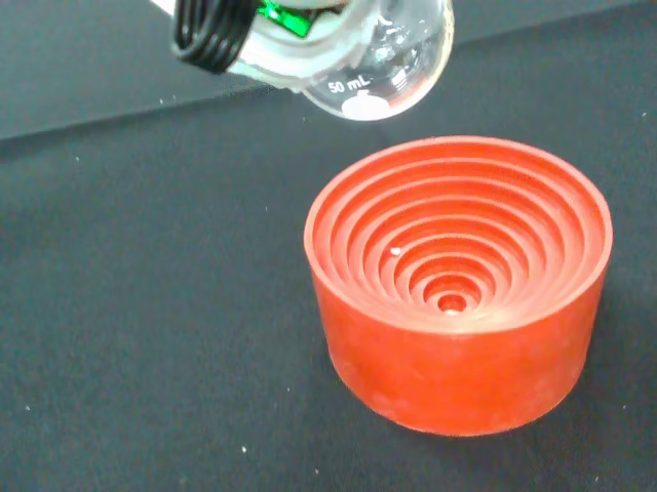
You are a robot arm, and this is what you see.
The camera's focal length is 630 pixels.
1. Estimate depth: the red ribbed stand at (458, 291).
~22.9 cm
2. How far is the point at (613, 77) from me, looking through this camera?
~34.3 cm
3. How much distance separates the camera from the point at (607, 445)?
~19.1 cm
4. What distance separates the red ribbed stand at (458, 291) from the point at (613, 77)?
~18.9 cm
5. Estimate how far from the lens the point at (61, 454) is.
~21.4 cm
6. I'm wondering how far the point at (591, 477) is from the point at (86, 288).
~20.8 cm
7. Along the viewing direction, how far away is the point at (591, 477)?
~18.4 cm
